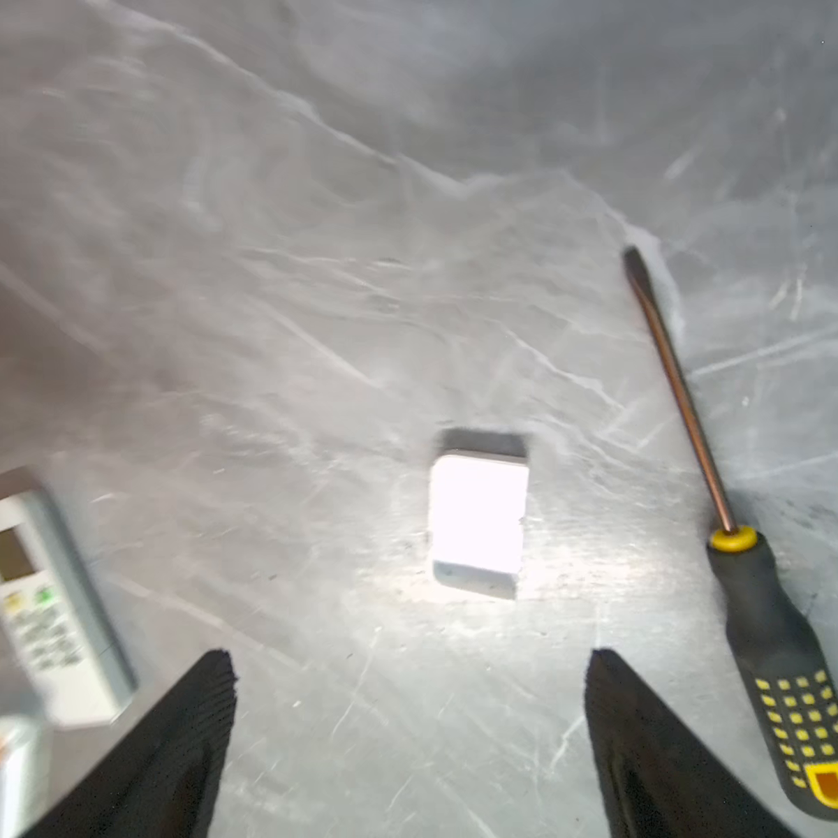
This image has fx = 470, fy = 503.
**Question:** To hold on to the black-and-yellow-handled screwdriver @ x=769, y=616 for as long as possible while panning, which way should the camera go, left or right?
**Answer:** right

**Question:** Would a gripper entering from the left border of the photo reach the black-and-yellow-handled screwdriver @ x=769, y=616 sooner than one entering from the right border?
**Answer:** no

